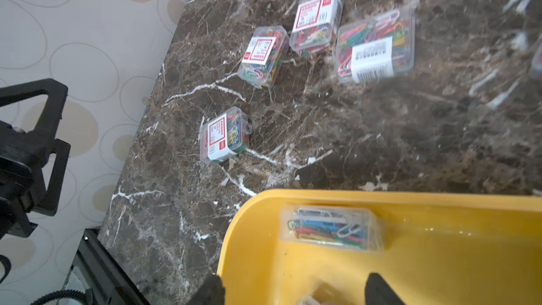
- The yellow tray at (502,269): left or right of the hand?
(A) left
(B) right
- (B)
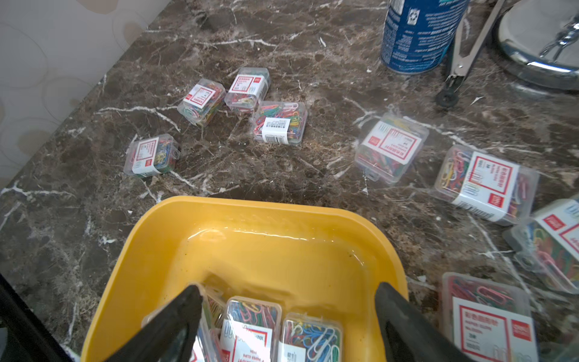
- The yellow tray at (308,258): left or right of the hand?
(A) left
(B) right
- (B)
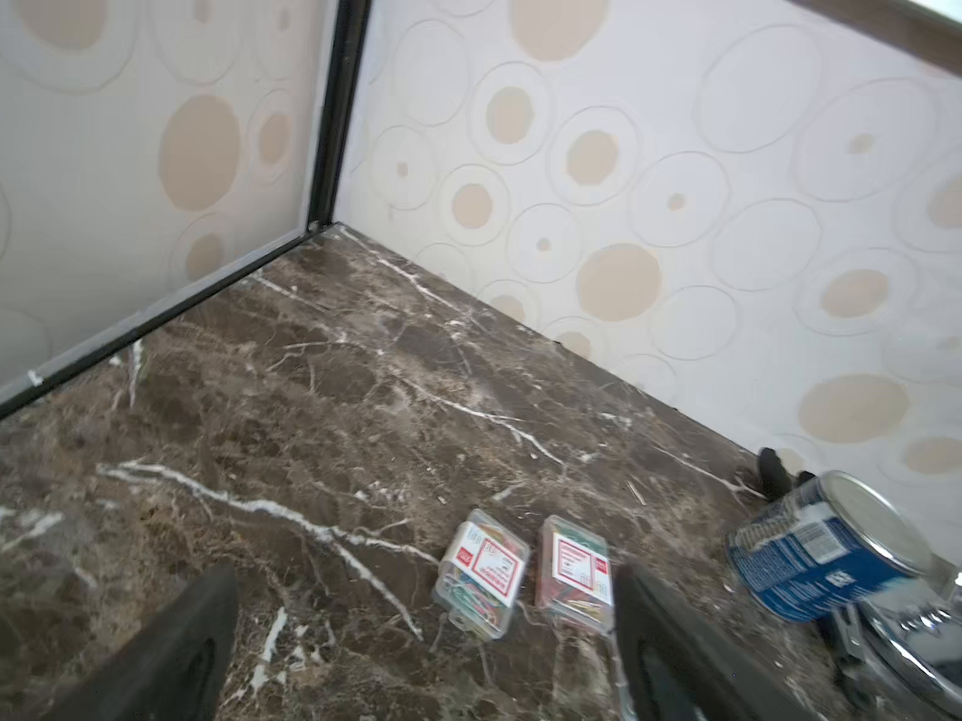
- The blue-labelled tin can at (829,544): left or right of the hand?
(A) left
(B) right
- (B)
